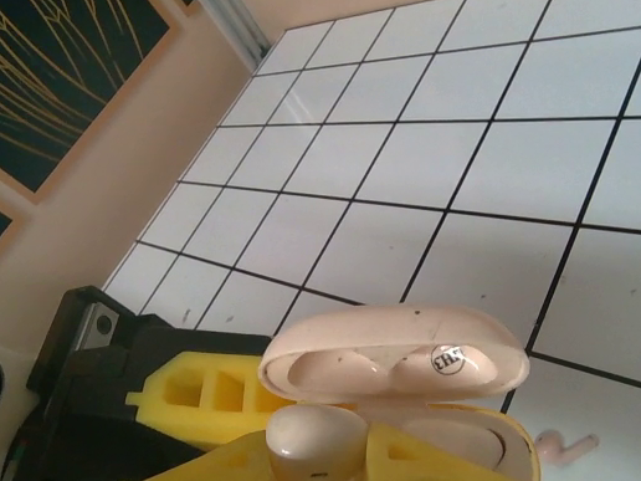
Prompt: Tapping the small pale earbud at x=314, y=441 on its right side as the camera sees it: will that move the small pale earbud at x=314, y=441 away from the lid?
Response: Yes

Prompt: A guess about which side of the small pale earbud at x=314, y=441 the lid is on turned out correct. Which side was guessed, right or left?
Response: Right

